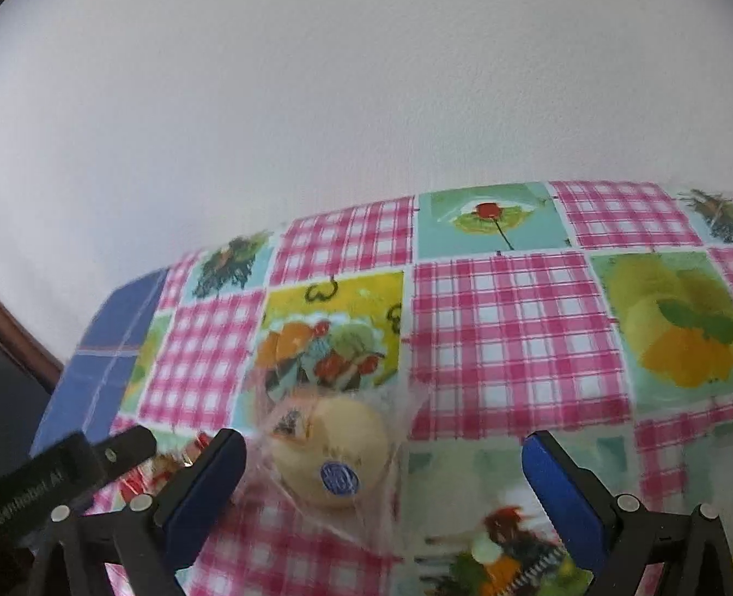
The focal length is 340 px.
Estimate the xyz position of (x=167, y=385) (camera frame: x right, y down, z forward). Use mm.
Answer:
(-176, 72, 250)

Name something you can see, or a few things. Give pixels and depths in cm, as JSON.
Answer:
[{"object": "round yellow bun", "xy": [332, 450], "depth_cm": 11.6}]

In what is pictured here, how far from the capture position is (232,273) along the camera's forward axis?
30.5cm

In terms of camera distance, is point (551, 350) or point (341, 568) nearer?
point (341, 568)

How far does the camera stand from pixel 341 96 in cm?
24.3

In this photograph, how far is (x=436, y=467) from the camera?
0.146m

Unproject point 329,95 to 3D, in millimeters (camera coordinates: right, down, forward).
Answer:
(-32, -171, 244)

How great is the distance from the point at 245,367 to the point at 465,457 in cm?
16.3

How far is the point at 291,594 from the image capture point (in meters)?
0.117

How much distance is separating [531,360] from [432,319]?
6.5cm

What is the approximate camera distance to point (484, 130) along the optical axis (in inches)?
9.51

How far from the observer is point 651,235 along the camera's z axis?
0.183 metres

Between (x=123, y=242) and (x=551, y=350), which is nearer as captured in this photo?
(x=551, y=350)

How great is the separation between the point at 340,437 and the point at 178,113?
338 mm

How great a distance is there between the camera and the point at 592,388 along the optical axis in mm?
140

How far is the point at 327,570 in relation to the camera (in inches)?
4.87

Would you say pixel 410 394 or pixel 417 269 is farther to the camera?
pixel 417 269

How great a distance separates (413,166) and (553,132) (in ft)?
0.421
